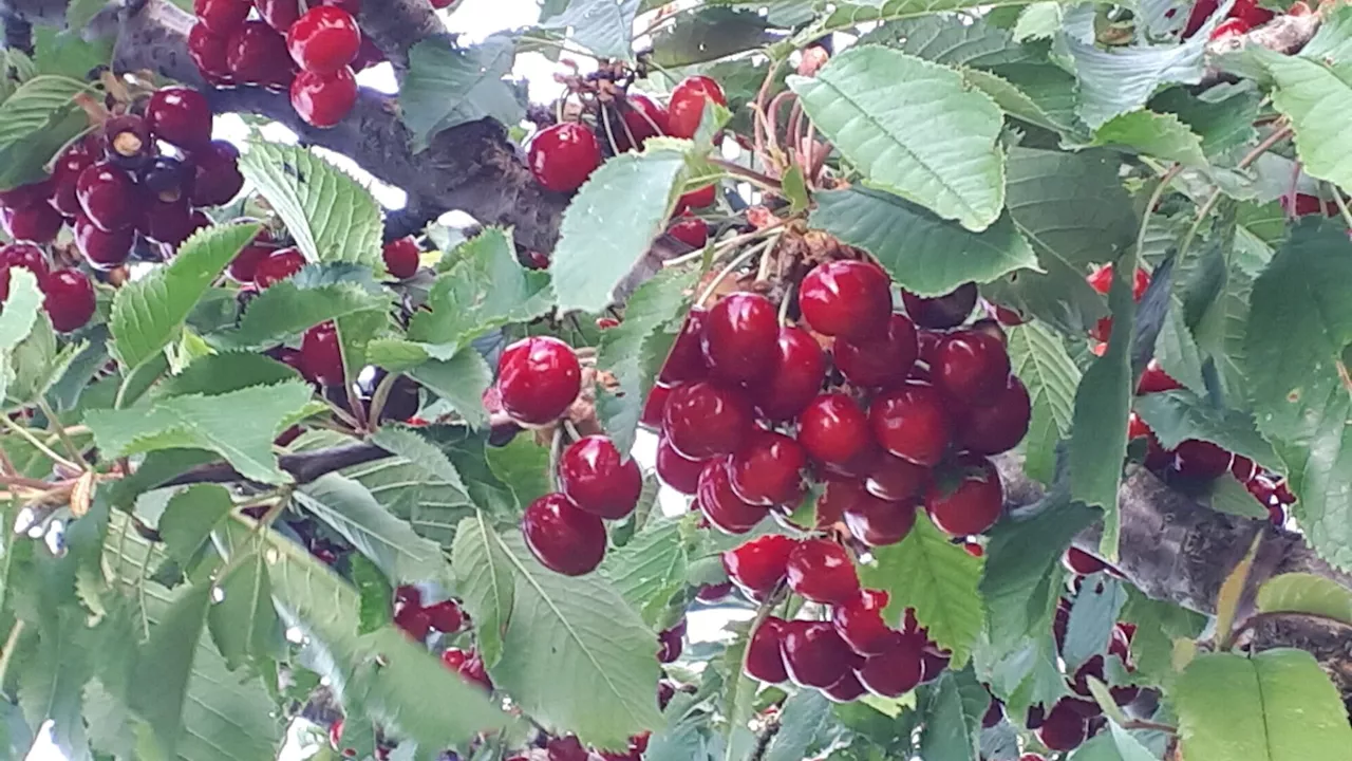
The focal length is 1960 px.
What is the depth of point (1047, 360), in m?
0.65
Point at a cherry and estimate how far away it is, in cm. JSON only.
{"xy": [846, 299], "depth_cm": 49.5}
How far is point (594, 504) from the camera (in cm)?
56.3
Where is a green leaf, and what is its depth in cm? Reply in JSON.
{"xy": [920, 241], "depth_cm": 48.3}
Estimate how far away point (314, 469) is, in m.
0.56
